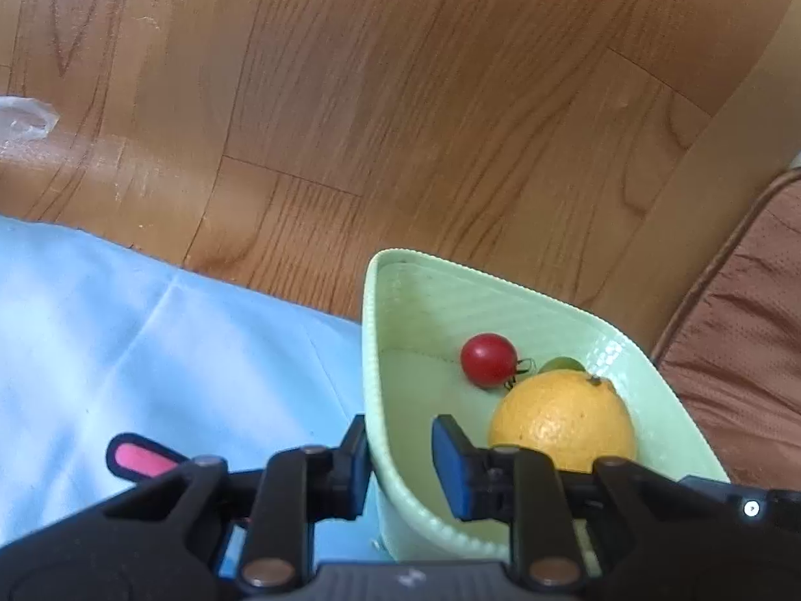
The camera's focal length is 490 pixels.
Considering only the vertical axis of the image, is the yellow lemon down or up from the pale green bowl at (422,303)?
down
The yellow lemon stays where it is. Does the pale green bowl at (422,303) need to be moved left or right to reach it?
right
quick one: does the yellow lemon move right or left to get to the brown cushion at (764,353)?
right
